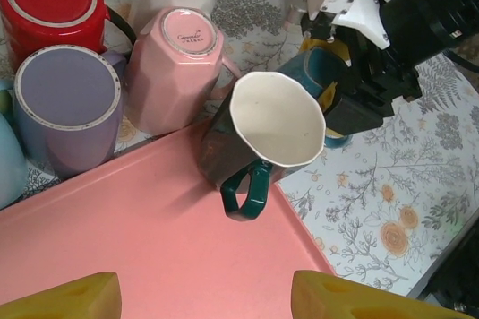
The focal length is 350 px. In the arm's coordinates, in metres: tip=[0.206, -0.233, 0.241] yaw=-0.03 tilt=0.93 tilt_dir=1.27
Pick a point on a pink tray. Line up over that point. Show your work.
Pink tray: pixel (135, 248)
Spot straight below the gripper: (116, 309)
Error right in the image ≈ 0.012 m
Error up in the image ≈ 0.049 m
Image right, in the arm's axes = (cos(yaw), sin(yaw)) = (cos(-0.03), sin(-0.03)) = (1.000, -0.030)
Image up, in the arm's axes = (-sin(yaw), cos(yaw)) = (0.030, 1.000)
Move = error right · image right + error up · image up = 0.012 · (1.000, -0.030) + 0.049 · (0.030, 1.000) = (0.013, 0.049) m
New position = tip + move = (0.206, -0.233) + (0.013, 0.049) = (0.219, -0.184) m
Distance to move = √(0.013² + 0.049²) = 0.051 m
Lined up before moving (within 0.02 m)? 0.051 ≥ 0.02, so no
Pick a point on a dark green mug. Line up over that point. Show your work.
Dark green mug: pixel (268, 136)
Spot straight below the gripper: (116, 309)
Error right in the image ≈ 0.116 m
Error up in the image ≈ 0.143 m
Image right, in the arm's axes = (cos(yaw), sin(yaw)) = (cos(-0.03), sin(-0.03)) = (1.000, -0.030)
Image up, in the arm's axes = (-sin(yaw), cos(yaw)) = (0.030, 1.000)
Move = error right · image right + error up · image up = 0.116 · (1.000, -0.030) + 0.143 · (0.030, 1.000) = (0.120, 0.140) m
New position = tip + move = (0.206, -0.233) + (0.120, 0.140) = (0.326, -0.093) m
Distance to move = √(0.120² + 0.140²) = 0.184 m
Lined up before moving (within 0.02 m)? 0.184 ≥ 0.02, so no
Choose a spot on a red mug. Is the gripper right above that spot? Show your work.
Red mug: pixel (52, 11)
Spot straight below the gripper: (116, 309)
Error right in the image ≈ -0.079 m
Error up in the image ≈ 0.216 m
Image right, in the arm's axes = (cos(yaw), sin(yaw)) = (cos(-0.03), sin(-0.03)) = (1.000, -0.030)
Image up, in the arm's axes = (-sin(yaw), cos(yaw)) = (0.030, 1.000)
Move = error right · image right + error up · image up = -0.079 · (1.000, -0.030) + 0.216 · (0.030, 1.000) = (-0.073, 0.218) m
New position = tip + move = (0.206, -0.233) + (-0.073, 0.218) = (0.133, -0.015) m
Distance to move = √((-0.073)² + 0.218²) = 0.230 m
Lined up (within 0.02 m)? 0.230 ≥ 0.02, so no
